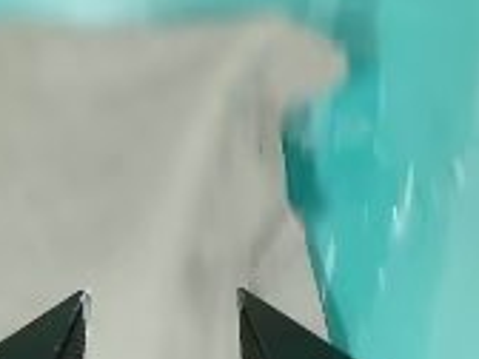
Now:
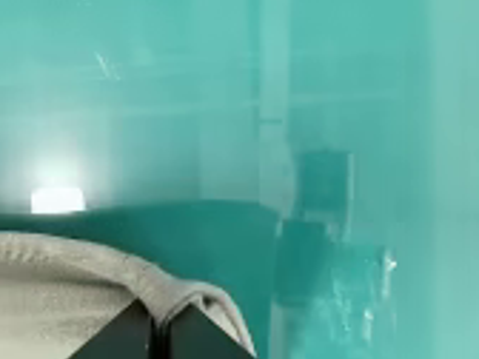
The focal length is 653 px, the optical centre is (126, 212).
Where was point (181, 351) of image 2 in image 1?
on the gripper
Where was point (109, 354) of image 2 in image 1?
on the gripper
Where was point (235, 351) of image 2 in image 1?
on the gripper
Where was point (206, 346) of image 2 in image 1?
on the gripper
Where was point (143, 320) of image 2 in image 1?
on the gripper
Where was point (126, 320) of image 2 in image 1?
on the gripper
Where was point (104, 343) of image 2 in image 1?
on the gripper
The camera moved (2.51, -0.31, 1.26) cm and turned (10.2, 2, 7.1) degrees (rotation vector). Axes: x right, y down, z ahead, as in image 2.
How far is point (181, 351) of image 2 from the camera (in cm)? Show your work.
Match in image 1: it moves with the camera, so can't triangulate
Estimated depth: about 13.1 cm
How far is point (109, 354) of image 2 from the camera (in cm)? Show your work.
Match in image 1: it moves with the camera, so can't triangulate
Estimated depth: about 12.8 cm
